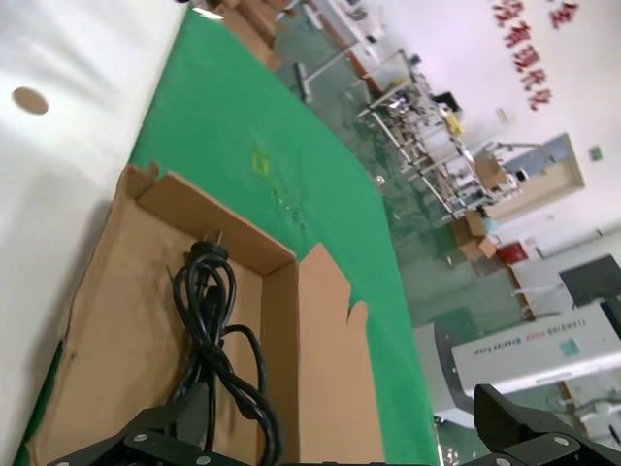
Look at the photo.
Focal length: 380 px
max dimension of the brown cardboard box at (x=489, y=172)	43.9 centimetres.
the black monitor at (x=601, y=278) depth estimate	541.6 centimetres.
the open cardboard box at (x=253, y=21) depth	171.4 centimetres.
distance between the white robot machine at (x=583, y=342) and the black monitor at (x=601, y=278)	444.8 centimetres.
